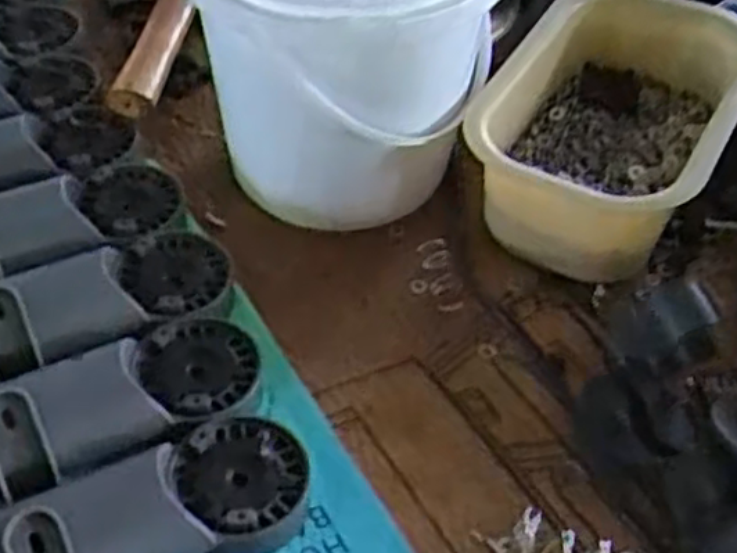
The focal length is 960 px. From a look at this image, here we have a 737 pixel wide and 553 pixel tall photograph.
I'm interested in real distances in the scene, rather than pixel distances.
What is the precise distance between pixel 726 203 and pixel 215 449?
35.4 centimetres

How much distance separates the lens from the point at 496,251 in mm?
571

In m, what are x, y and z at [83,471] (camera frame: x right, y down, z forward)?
(-0.133, 0.091, 0.442)

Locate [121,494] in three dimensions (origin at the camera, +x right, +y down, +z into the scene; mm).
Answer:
(-111, 98, 427)

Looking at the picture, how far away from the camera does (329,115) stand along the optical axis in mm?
500

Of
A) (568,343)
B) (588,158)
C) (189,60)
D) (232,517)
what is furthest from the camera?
(189,60)

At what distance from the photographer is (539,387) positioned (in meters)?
0.520

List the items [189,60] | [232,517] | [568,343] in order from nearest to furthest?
1. [232,517]
2. [568,343]
3. [189,60]

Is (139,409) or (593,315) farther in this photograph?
(593,315)

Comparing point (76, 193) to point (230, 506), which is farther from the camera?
point (76, 193)

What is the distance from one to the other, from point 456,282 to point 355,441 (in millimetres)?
123

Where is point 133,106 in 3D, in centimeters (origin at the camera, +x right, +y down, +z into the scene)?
(-15.3, -11.1, 61.8)

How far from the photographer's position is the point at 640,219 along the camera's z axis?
1.674 ft

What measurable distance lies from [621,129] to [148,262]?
1.005 ft

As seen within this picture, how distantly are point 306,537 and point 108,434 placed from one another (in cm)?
10.7

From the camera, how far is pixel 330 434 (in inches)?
19.25

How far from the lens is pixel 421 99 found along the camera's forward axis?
51.5cm

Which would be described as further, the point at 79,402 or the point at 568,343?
the point at 568,343

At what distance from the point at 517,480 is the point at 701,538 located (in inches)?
3.46

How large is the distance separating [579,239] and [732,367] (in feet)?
0.348

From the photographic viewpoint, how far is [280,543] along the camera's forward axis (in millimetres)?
446

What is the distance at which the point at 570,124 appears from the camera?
24.31 inches

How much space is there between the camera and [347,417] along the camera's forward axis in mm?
500
